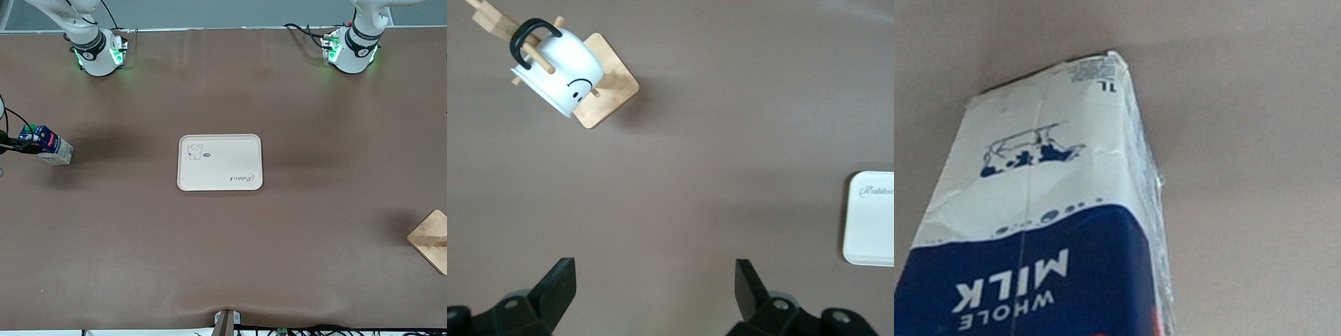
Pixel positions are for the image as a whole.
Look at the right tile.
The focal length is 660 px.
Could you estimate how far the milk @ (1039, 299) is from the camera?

I'd estimate 15.6 centimetres.

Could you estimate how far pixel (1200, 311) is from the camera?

I'd estimate 36.4 centimetres.

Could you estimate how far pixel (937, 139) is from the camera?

I'd estimate 30.2 centimetres.

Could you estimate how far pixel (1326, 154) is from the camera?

I'd estimate 31.4 centimetres.

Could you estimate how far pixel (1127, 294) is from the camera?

I'd estimate 14.9 centimetres.

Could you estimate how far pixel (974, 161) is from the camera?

I'd estimate 23.2 centimetres.

